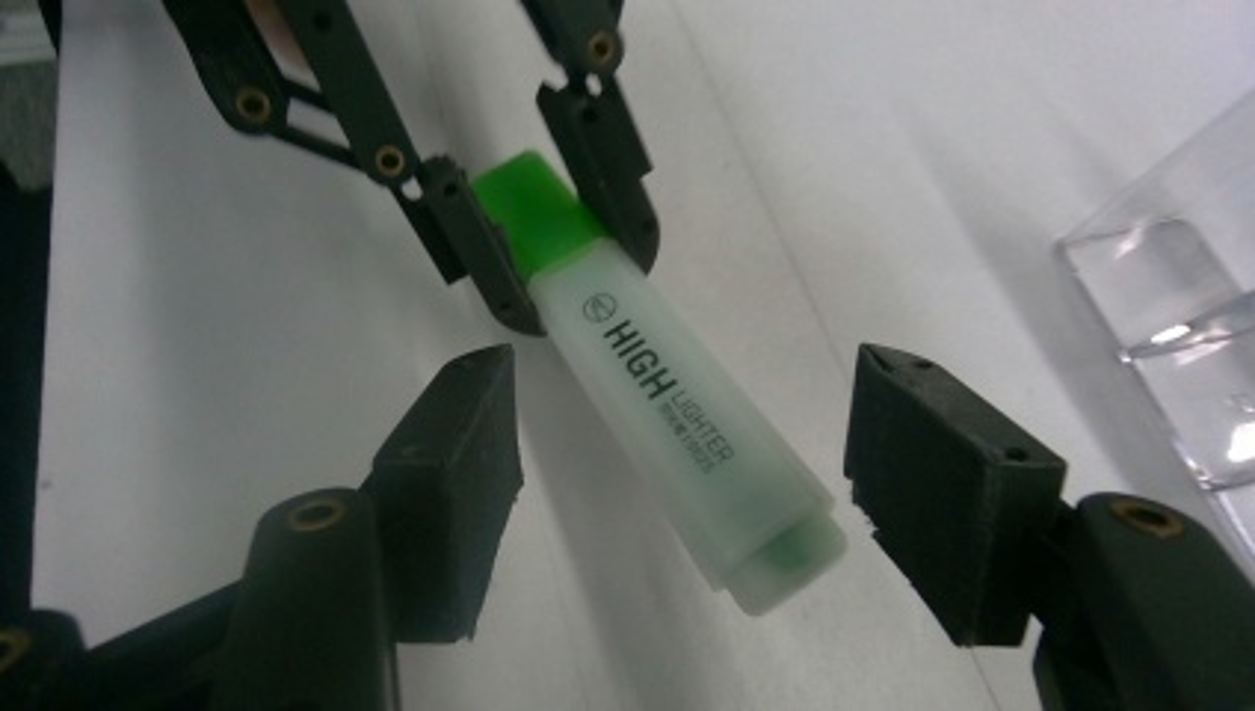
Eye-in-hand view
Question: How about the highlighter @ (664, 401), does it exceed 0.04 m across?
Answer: no

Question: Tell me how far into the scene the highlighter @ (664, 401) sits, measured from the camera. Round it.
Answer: ~12 cm

